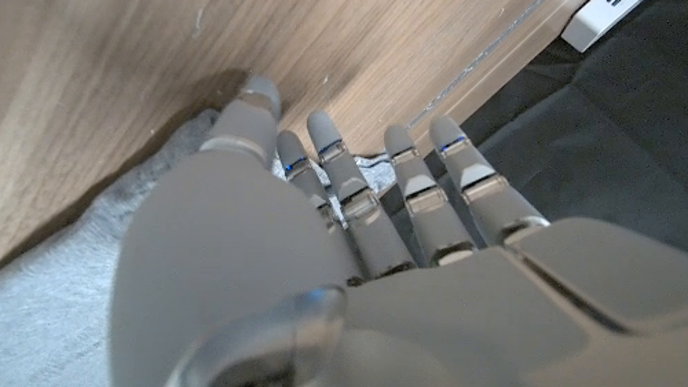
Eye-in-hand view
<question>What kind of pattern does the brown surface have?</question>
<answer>Wood grain lines</answer>
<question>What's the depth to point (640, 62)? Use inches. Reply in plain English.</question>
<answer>Its depth is about 21.5 inches.</answer>
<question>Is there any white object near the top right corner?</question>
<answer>Yes, part of a white object is visible there.</answer>
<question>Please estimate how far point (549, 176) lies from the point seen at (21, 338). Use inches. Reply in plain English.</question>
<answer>Roughly 27.2 inches in a straight line.</answer>
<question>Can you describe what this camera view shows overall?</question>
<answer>A grey robotic hand with jointed fingers fills much of the view, reaching toward a wooden surface. Light grey fabric lies at the left, and dark material covers the area on the right. Part of a white object shows at the top right corner.</answer>
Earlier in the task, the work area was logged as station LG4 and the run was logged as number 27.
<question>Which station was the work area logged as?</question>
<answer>Station LG4</answer>
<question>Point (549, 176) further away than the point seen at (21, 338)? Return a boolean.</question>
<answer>True</answer>
